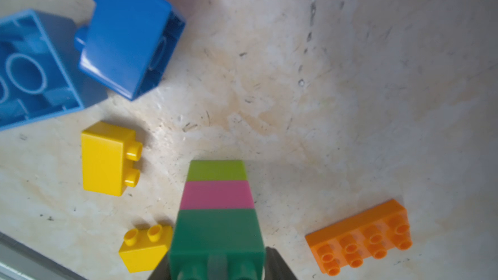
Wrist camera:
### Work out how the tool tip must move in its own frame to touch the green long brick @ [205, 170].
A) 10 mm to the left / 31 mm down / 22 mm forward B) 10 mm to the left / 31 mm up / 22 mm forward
B)

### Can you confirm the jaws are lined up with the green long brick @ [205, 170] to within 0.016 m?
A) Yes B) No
B)

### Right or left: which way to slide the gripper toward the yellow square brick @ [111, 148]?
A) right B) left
B)

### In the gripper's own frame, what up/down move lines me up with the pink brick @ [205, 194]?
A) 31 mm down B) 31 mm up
B)

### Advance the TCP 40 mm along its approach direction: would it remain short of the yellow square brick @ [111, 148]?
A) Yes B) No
B)

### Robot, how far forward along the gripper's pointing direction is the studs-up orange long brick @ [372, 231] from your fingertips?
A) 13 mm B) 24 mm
B)

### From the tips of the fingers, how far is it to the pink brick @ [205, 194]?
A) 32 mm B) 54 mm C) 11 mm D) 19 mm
A)

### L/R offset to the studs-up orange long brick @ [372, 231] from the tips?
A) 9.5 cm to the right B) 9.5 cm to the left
A)

